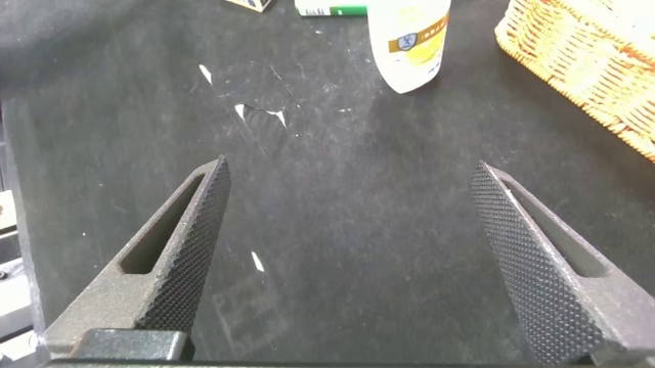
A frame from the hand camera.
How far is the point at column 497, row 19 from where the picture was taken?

I'd estimate 11.6 in.

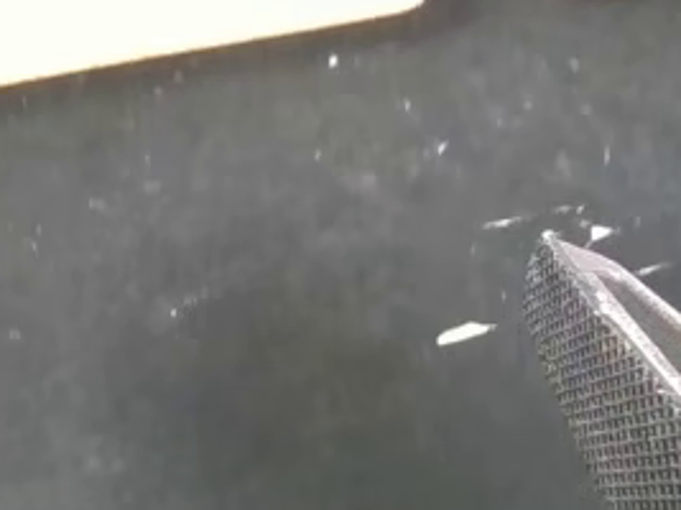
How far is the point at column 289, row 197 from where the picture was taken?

I'd estimate 19.4 in.

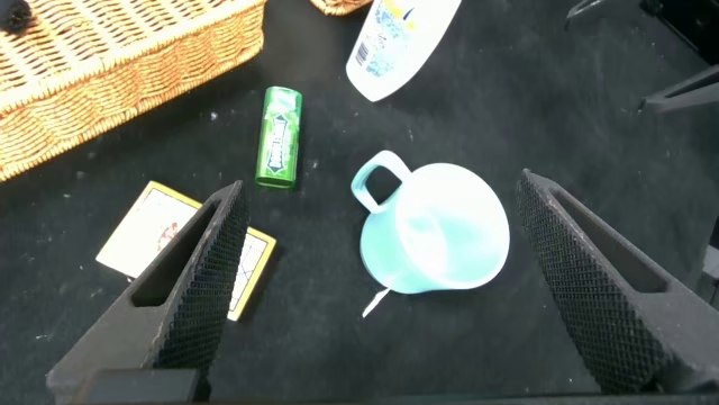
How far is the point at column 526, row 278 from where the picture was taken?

I'd estimate 13.1 in.

